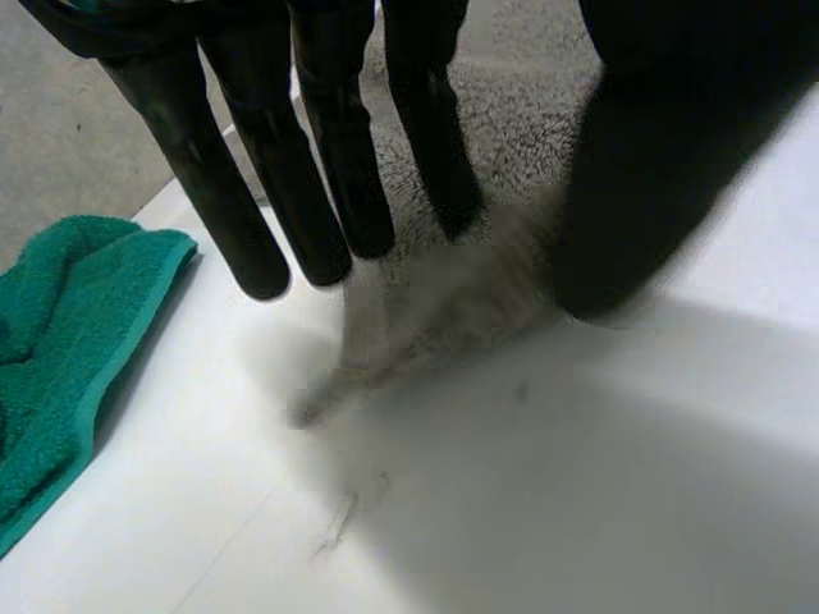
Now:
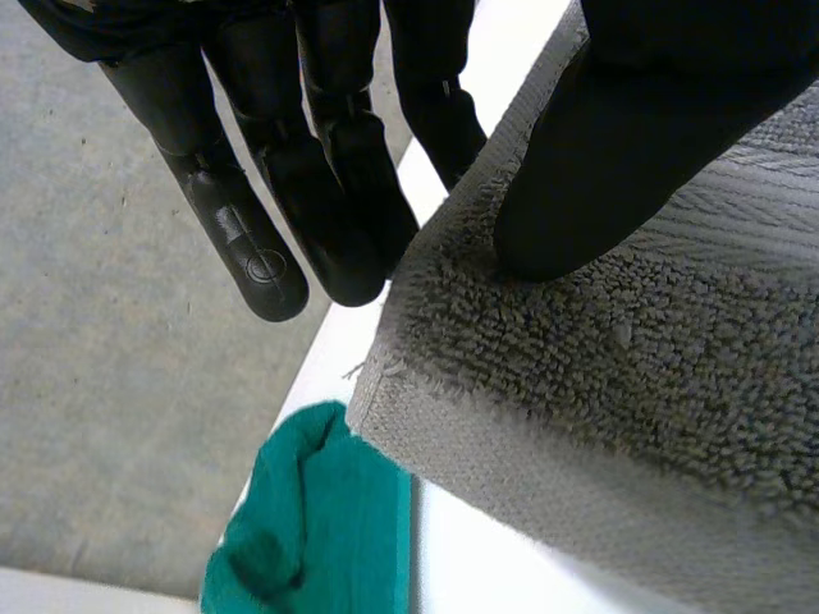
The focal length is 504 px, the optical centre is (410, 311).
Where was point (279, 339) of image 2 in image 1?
[105, 190]
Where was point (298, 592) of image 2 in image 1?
[11, 368]
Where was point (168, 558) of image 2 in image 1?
out of view
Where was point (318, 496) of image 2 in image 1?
[75, 291]
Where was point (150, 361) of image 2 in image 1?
out of view
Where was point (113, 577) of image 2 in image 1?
out of view
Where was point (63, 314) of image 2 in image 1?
out of view
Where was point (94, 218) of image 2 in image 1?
out of view
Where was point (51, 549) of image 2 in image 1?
out of view
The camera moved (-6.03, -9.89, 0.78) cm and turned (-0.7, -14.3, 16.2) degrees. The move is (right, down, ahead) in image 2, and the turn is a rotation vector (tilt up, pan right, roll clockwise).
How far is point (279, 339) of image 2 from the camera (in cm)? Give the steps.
Match in image 1: (105, 190)
Lens distortion: small
With the camera's turn undone = (105, 190) rotated by (0.7, 14.3, -16.2) degrees = (236, 261)
Parallax in y = 261 − 339 = -78 px
Pixels from centre = 261 − 311 = -50 px
Depth = (focal length × move down − pixels from centre × move ahead) ÷ parallax = (504 × (-9.89) − (-50) × 0.78) ÷ (-78) = (-4984.56 − (-39)) ÷ (-78) = -4945.56 ÷ (-78) = 63.4 cm
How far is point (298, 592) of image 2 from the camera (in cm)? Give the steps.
Match in image 1: (11, 368)
Lens distortion: small
With the camera's turn undone = (11, 368) rotated by (0.7, 14.3, -16.2) degrees = (209, 432)
Parallax in y = 432 − 592 = -160 px
Pixels from centre = 432 − 311 = 121 px
Depth = (focal length × move down − pixels from centre × move ahead) ÷ parallax = (504 × (-9.89) − 121 × 0.78) ÷ (-160) = (-4984.56 − 94.38) ÷ (-160) = -5078.94 ÷ (-160) = 31.7 cm
